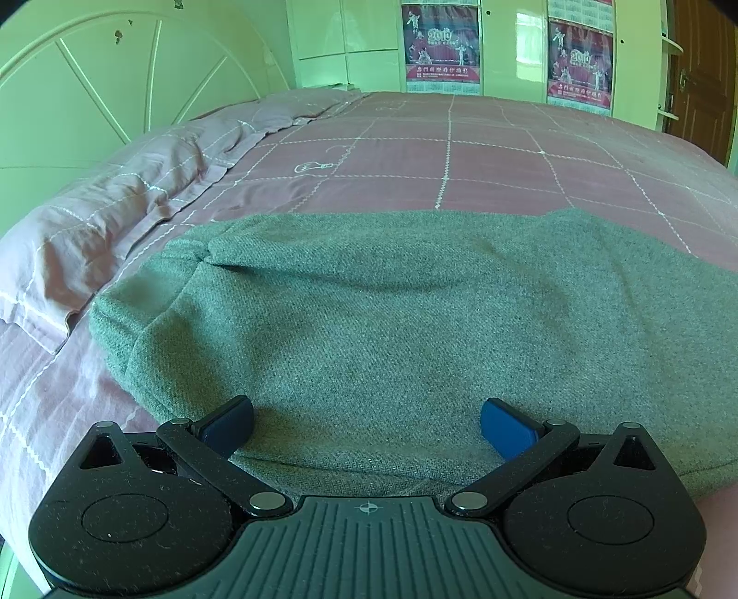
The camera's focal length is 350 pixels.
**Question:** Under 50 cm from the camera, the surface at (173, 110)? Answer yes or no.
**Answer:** no

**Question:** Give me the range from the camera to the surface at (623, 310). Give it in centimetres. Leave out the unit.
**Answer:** 17.4

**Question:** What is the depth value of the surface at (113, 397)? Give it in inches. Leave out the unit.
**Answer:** 6.4

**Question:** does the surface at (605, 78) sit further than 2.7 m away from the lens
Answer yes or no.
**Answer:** no

